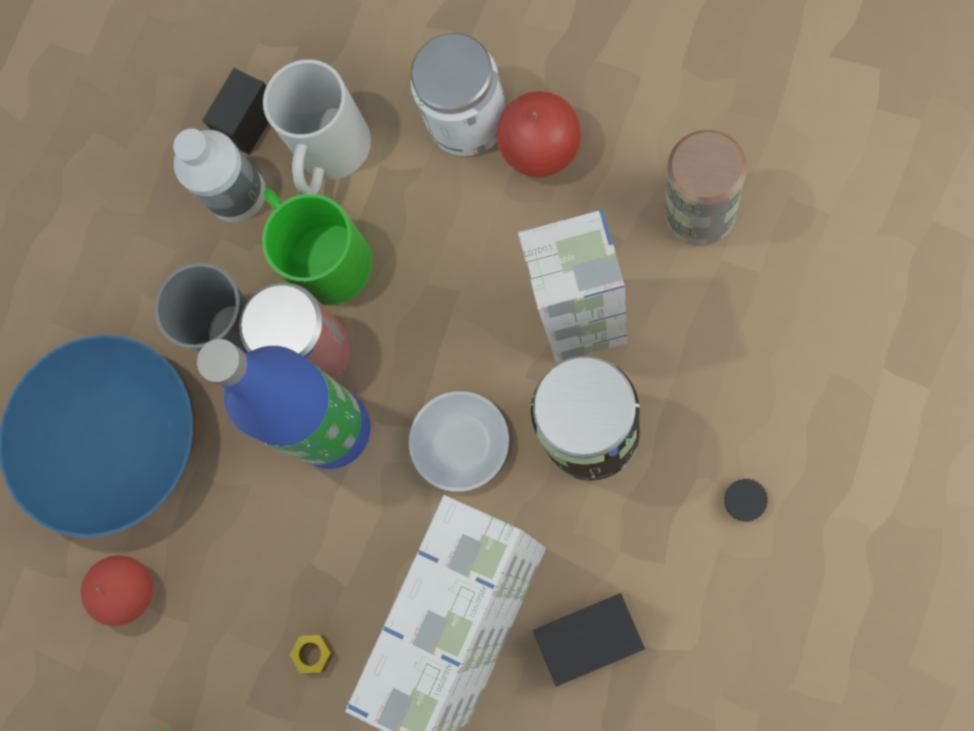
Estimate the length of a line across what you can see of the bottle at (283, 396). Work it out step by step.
Real size ≈ 7.2 cm
Opposite edges: (262, 441), (303, 357)
Size in pixels = sqrt((303 - 262)^2 + (441 - 357)^2) = 93 px
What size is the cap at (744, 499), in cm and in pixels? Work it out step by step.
Real size ≈ 3.7 cm
Opposite edges: (724, 499), (767, 499)
Size in pixels = 767 - 724 = 43 px
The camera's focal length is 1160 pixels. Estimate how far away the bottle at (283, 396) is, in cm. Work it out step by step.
Depth = focal length * real size / size in pixels = 1160 * 7.2 / 93 = 89.8 cm
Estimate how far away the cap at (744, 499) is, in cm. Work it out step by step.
Depth = focal length * real size / size in pixels = 1160 * 3.7 / 43 = 99.8 cm
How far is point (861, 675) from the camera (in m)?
0.983
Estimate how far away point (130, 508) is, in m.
1.079
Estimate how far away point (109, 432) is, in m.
1.114
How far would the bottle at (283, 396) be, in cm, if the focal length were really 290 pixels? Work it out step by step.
Depth = focal length * real size / size in pixels = 290 * 7.2 / 93 = 22.5 cm
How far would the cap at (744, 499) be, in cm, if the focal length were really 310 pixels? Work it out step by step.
Depth = focal length * real size / size in pixels = 310 * 3.7 / 43 = 26.7 cm
